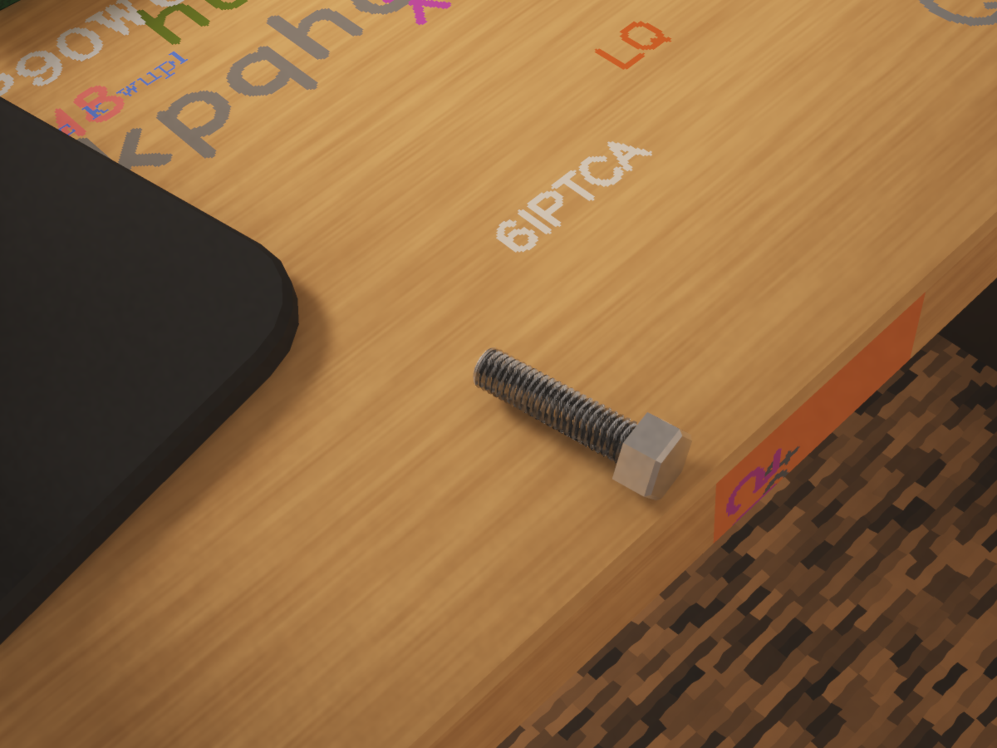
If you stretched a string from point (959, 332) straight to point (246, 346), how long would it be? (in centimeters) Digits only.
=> 121.4
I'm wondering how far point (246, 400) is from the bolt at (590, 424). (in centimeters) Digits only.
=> 8.1
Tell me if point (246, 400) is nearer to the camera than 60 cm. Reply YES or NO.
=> YES
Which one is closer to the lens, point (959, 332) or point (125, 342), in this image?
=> point (125, 342)
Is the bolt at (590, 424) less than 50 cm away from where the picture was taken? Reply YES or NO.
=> YES
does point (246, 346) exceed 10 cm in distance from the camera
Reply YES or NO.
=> YES
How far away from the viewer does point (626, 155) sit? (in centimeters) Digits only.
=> 34.3
